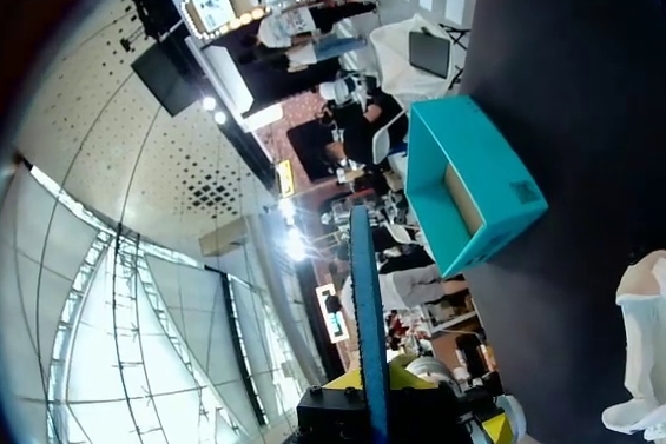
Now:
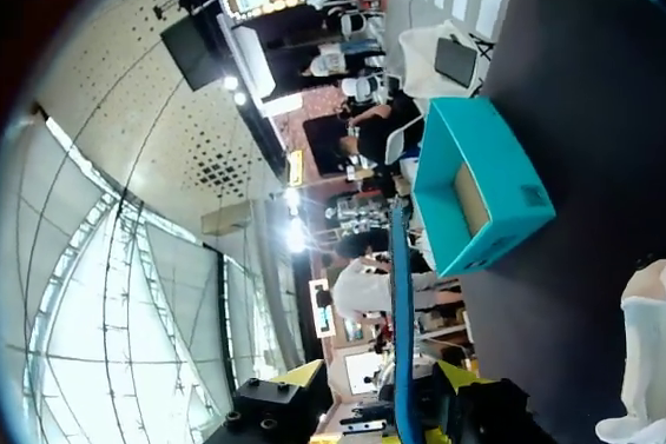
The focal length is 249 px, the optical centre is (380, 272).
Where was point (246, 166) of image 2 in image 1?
[236, 183]
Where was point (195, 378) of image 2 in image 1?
[217, 401]
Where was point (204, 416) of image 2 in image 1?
[232, 438]
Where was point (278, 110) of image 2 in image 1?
[260, 123]
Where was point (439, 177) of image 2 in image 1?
[428, 178]
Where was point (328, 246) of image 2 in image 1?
[329, 251]
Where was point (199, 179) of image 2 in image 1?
[192, 203]
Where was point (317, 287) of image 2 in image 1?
[325, 293]
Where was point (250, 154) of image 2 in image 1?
[238, 171]
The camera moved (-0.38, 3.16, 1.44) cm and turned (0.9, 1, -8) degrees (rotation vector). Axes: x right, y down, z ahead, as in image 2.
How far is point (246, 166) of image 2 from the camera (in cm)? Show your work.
Match in image 1: (236, 183)
Lens distortion: too large to triangulate
Estimated depth: about 497.3 cm
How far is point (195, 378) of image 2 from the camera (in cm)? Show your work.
Match in image 1: (217, 401)
Lens distortion: too large to triangulate
Estimated depth: about 366.2 cm
